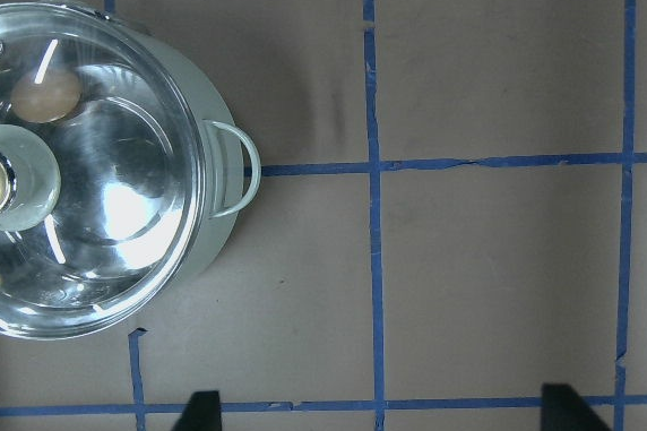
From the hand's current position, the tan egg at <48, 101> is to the left.
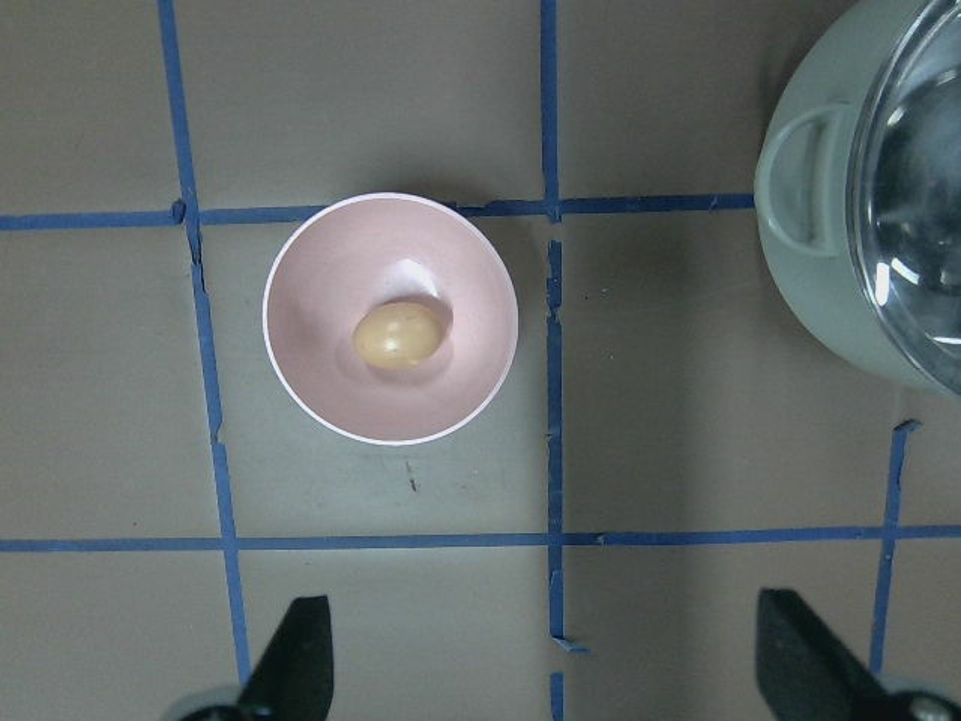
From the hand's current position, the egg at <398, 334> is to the left.
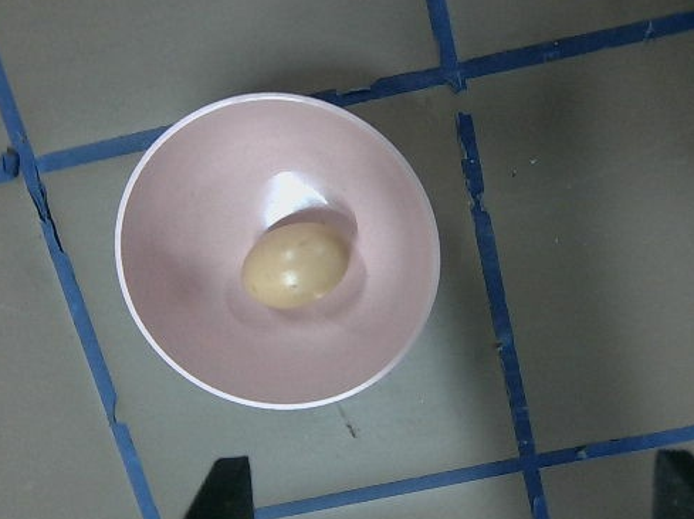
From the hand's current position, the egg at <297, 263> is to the left.
